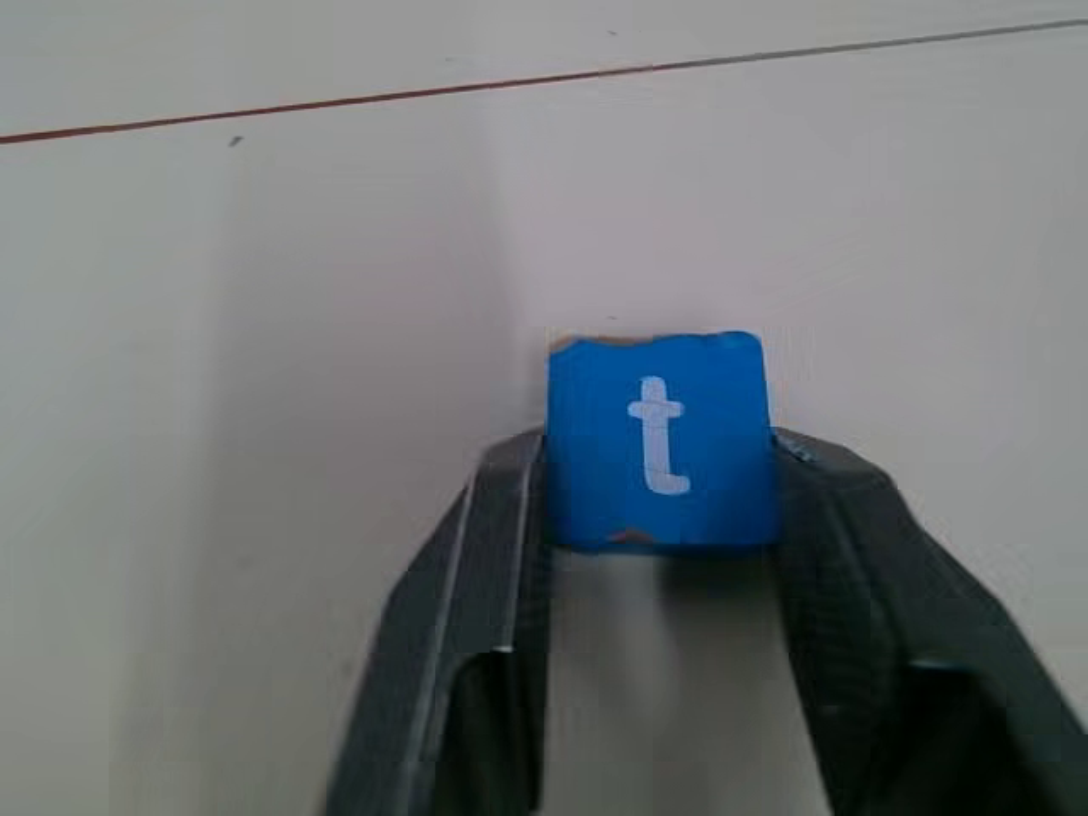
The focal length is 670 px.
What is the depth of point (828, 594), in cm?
7.0
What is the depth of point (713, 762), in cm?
8.6
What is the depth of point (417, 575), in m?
0.068
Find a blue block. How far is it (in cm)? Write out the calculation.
Location: (658, 424)
Edges: (547, 450), (771, 438)
Apparent size = sqrt((771 - 547)**2 + (450 - 438)**2) = 224 px
True size ~ 3.2 cm
Depth = focal length * true size / apparent size = 670 * 3.2 / 224 = 9.6 cm
